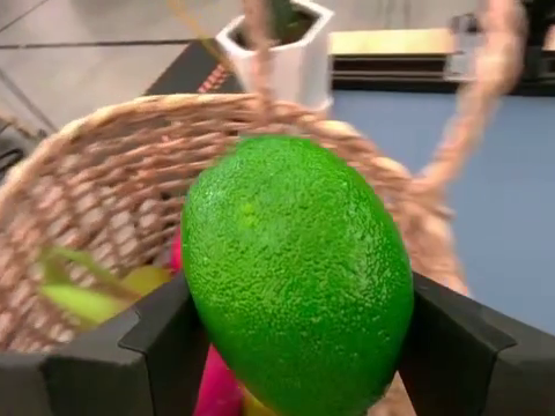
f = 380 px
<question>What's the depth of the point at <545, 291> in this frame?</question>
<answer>32.7 centimeters</answer>
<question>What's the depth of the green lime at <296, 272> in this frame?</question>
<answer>6.8 centimeters</answer>
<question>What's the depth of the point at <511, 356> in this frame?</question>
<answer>5.7 centimeters</answer>
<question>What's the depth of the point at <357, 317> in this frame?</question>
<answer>6.9 centimeters</answer>
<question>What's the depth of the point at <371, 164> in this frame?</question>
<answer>20.2 centimeters</answer>
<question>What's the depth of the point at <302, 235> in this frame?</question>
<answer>6.9 centimeters</answer>
